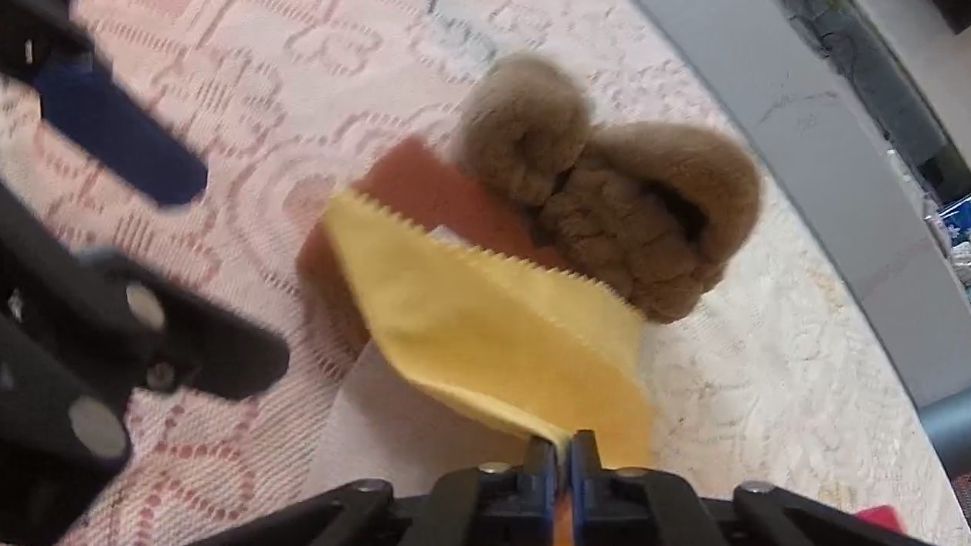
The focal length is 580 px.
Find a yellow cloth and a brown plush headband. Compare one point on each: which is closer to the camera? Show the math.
Yellow cloth: pixel (490, 319), depth: about 16.3 cm
Brown plush headband: pixel (621, 203), depth: about 20.7 cm
Compare the depths: 16.3 < 20.7
Answer: yellow cloth
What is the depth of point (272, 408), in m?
0.158
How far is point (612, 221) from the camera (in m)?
0.210
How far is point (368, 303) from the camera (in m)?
0.154
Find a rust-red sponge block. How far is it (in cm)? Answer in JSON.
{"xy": [412, 188], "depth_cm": 19.0}
